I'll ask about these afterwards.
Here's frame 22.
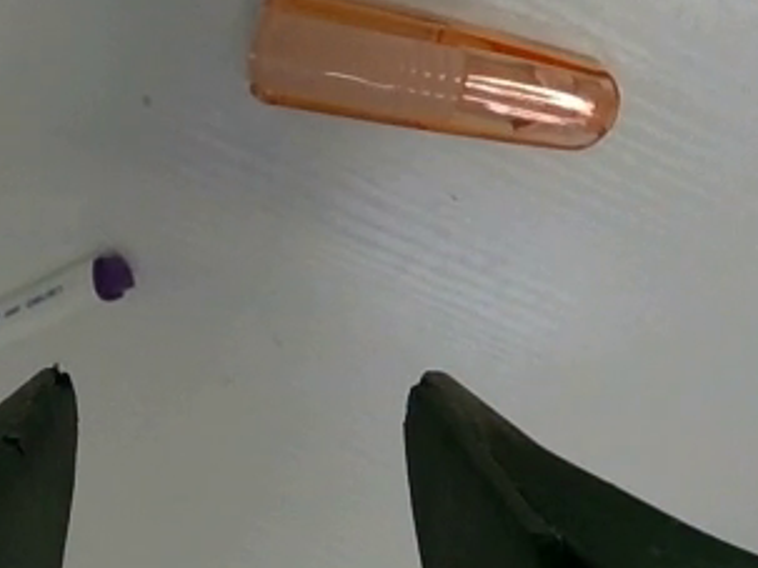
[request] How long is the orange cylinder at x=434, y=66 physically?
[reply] 8.5 cm.
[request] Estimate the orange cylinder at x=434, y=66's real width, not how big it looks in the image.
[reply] 2.6 cm.
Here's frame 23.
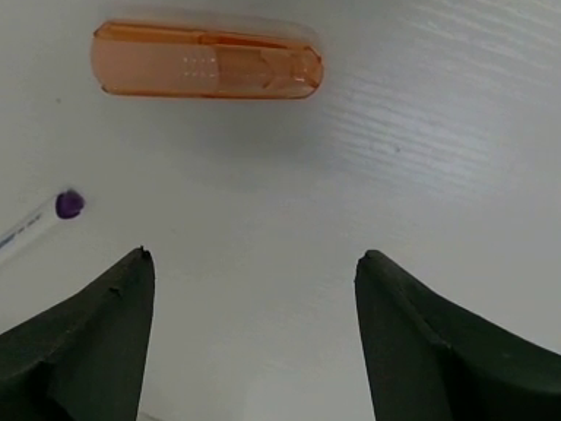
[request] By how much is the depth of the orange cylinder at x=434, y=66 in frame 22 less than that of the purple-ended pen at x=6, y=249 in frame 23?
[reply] 6.1 cm.
